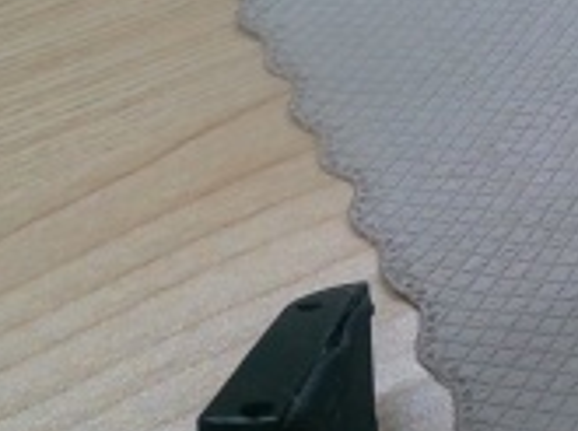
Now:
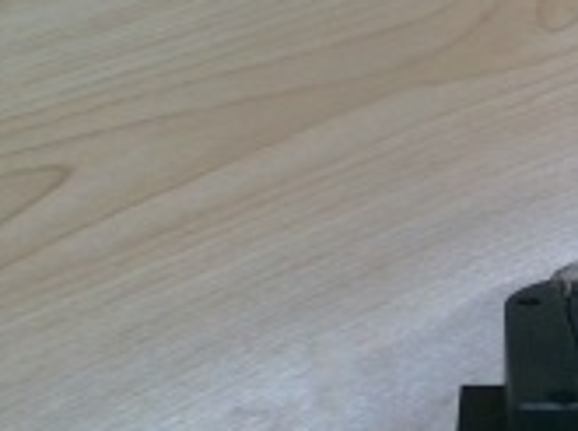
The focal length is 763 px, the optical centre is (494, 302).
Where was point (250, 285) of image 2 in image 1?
out of view
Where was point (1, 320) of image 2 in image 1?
out of view
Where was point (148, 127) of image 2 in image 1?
out of view
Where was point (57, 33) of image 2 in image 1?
out of view
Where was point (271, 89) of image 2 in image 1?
out of view
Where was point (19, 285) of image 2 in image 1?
out of view
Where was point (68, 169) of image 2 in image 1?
out of view
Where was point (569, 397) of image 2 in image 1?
on the gripper
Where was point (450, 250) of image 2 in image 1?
out of view
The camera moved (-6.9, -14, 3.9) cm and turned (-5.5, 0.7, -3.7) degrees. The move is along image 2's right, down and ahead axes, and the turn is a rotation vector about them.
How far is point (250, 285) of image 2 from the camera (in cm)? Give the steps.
In image 1: out of view, so can't triangulate
Depth by eye ≈ 13.5 cm
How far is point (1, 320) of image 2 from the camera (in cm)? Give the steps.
In image 1: out of view, so can't triangulate
Depth by eye ≈ 13.0 cm
